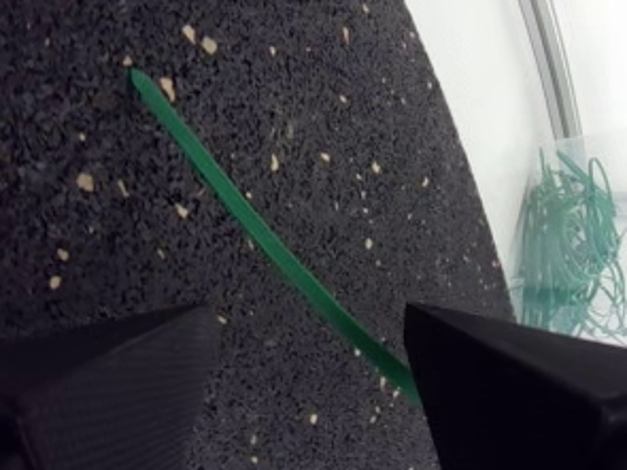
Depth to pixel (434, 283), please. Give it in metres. 0.282
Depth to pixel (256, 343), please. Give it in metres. 0.169
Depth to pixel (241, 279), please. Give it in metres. 0.162
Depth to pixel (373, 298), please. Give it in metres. 0.228
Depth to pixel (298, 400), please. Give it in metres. 0.187
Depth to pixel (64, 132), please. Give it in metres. 0.111
